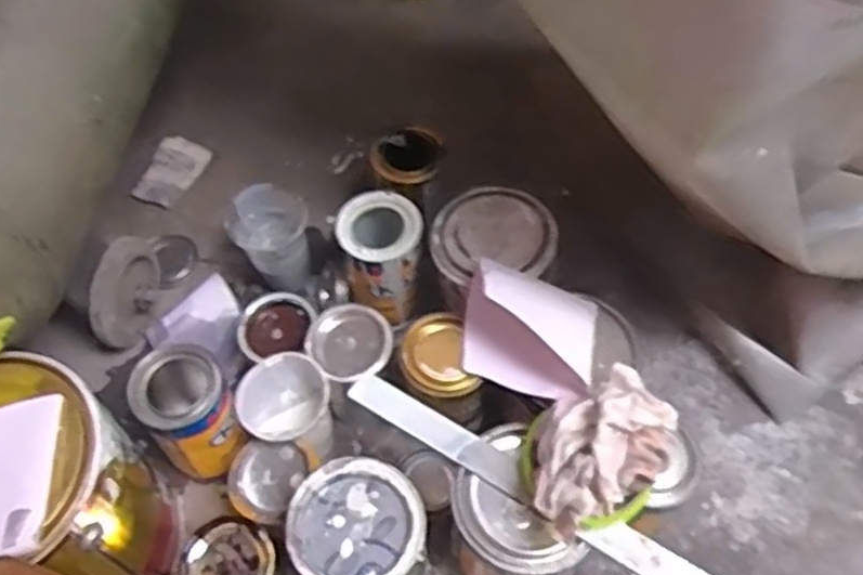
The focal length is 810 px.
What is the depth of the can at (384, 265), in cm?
77.6
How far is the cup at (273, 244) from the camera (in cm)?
81.9
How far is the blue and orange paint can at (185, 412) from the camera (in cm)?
70.8
